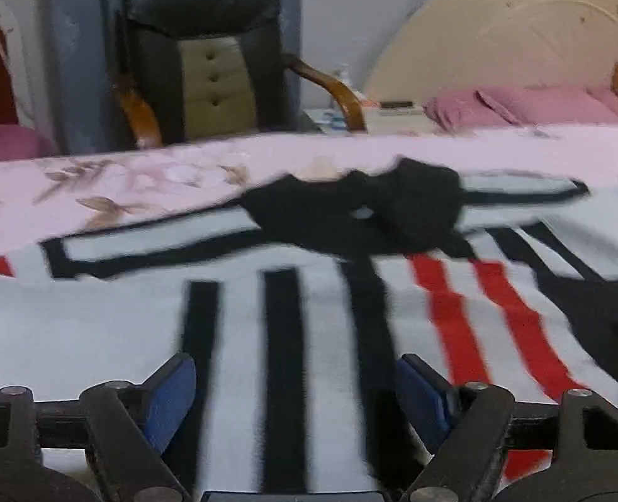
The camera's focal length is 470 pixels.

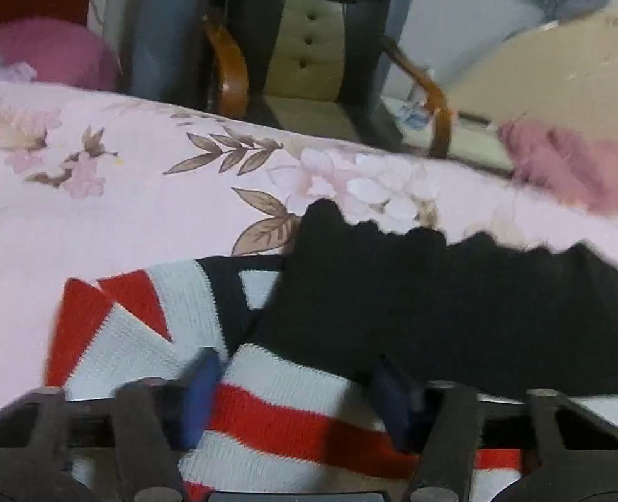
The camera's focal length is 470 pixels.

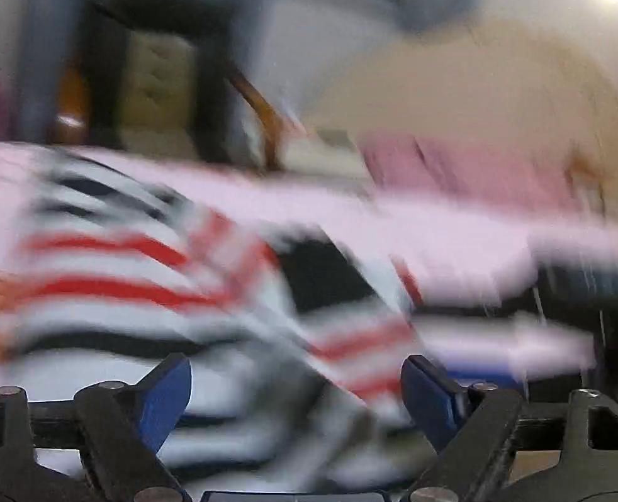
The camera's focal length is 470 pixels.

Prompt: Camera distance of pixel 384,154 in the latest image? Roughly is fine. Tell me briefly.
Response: 1.70m or so.

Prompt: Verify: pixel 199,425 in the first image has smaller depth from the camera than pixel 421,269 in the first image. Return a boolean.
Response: true

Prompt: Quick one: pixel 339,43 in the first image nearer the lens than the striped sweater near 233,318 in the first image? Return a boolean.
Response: false

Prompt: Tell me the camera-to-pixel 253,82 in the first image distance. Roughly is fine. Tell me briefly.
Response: Roughly 1.28m.

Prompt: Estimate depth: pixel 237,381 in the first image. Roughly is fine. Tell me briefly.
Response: 0.18m, roughly.

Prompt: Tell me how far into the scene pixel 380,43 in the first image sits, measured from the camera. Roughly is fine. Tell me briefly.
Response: Roughly 1.60m.

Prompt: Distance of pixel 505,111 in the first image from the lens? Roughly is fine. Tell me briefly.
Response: 1.56m or so.

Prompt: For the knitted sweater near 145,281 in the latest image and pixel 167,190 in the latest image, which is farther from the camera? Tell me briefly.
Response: I think pixel 167,190 in the latest image.

